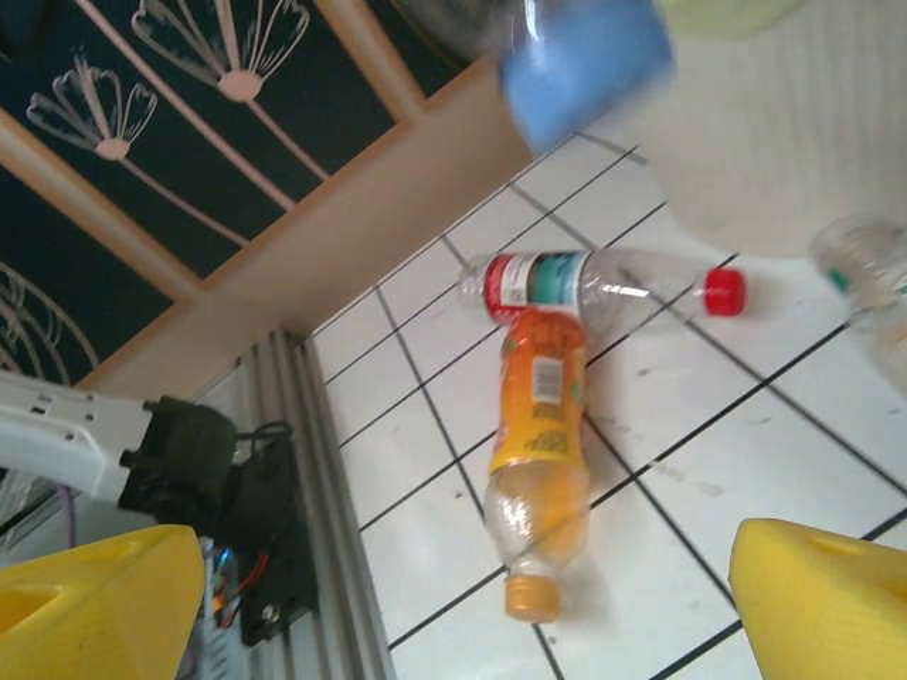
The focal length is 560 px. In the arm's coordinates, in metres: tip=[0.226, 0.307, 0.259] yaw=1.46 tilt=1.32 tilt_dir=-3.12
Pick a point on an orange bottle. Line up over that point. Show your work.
Orange bottle: at (536, 496)
Spot straight below the gripper: below the picture
Error right in the picture ≈ -0.057 m
Error up in the picture ≈ 0.133 m
Picture right, in the arm's axes = (cos(yaw), sin(yaw)) = (cos(1.46), sin(1.46)) = (0.111, 0.994)
Picture up, in the arm's axes = (-sin(yaw), cos(yaw)) = (-0.994, 0.111)
Move = error right × picture right + error up × picture up = -0.057 × (0.111, 0.994) + 0.133 × (-0.994, 0.111) = (-0.139, -0.042) m
Goal = tip + move = (0.226, 0.307) + (-0.139, -0.042) = (0.087, 0.265) m
Distance to move = √((-0.139)² + (-0.042)²) = 0.145 m
Lined up to begin with (within 0.02 m)? 0.145 ≥ 0.02, so no
